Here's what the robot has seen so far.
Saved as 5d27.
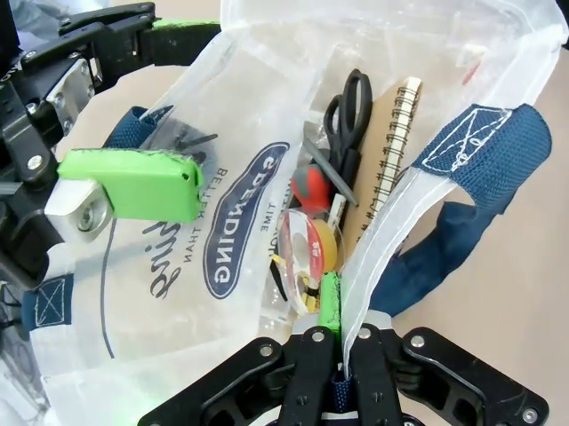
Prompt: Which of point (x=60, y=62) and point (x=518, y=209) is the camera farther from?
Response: point (x=518, y=209)

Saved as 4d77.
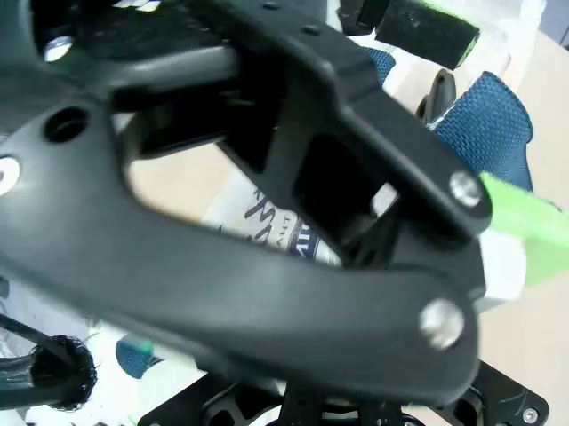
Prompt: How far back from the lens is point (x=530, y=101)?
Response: 27.5 cm

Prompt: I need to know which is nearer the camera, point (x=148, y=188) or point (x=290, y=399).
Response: point (x=290, y=399)

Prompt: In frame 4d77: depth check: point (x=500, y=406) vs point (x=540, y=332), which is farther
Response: point (x=540, y=332)

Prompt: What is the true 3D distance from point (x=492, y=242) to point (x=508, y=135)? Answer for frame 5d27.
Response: 26.7 cm

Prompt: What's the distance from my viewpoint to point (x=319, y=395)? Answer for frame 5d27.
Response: 7.6 cm

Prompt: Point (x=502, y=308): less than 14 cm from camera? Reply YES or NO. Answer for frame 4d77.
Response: NO

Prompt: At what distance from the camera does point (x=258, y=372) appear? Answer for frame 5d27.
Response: 8.9 cm

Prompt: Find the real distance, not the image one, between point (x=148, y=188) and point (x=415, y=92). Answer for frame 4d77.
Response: 35.3 cm

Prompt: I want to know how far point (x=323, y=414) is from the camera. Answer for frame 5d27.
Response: 7.5 cm

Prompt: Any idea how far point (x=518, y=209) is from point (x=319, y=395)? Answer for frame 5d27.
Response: 32.3 cm

